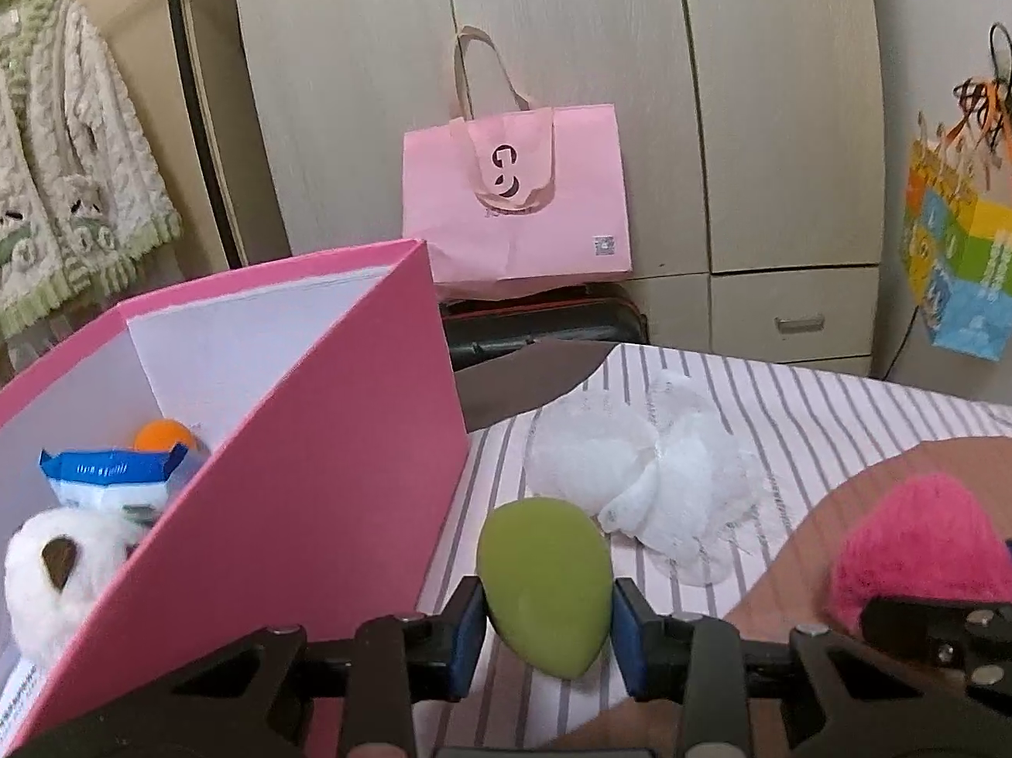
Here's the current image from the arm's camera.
Input: If this photo were rotated 180 degrees, would the green egg-shaped sponge end up to the left or right of the orange ball?
(A) left (B) right
Output: A
Input: If a laser pointer's dot moved from the orange ball to the green egg-shaped sponge on a screen displaying this picture, would it travel right or left?
(A) left (B) right
Output: B
Input: With x growing to the right, is centre_x minus the storage box near (310, 371)'s x less than zero?
(A) yes (B) no
Output: B
Input: After a quarter turn clockwise of the image, which of the green egg-shaped sponge or the orange ball lies closer to the right edge?
(A) the orange ball (B) the green egg-shaped sponge
Output: A
Input: Which is nearer to bumping into the bottom border of the picture: the orange ball or the green egg-shaped sponge?
(A) the orange ball (B) the green egg-shaped sponge
Output: B
